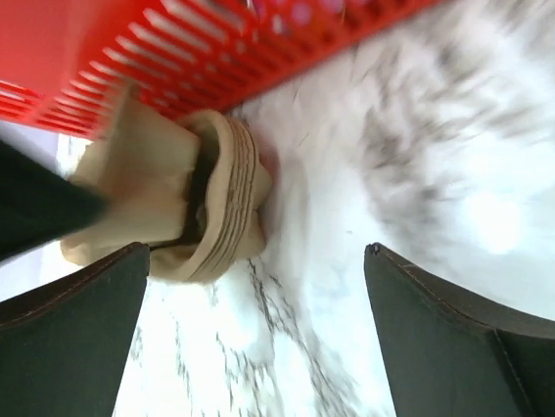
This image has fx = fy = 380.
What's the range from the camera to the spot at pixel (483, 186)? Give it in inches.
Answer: about 7.1in
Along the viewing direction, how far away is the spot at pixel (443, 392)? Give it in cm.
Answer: about 8.4cm
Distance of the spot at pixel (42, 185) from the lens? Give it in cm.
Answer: about 13.8cm
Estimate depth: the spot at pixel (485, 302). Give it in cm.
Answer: about 9.0cm
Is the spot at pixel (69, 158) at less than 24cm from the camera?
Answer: no
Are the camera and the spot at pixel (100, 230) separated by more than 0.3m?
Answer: no
